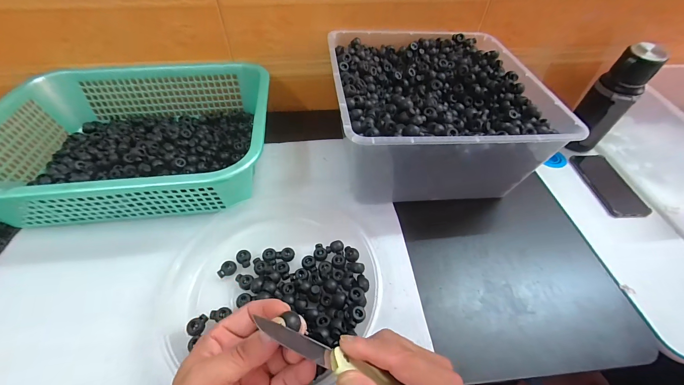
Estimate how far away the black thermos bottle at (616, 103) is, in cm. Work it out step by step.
Edges: (658, 45), (565, 147)
Real size ≈ 28.9 cm
Size in the image = √((658 − 565)² + (147 − 45)²) = 138 px
Focal length ≈ 290 px
Distance from the camera = focal length × real size ÷ size in the image = 290 × 28.9 ÷ 138 = 60.7 cm
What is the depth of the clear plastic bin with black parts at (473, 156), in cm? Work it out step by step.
Edges: (342, 125), (585, 125)
Real size ≈ 39.7 cm
Size in the image = 585 − 342 = 243 px
Distance from the camera = focal length × real size ÷ size in the image = 290 × 39.7 ÷ 243 = 47.4 cm
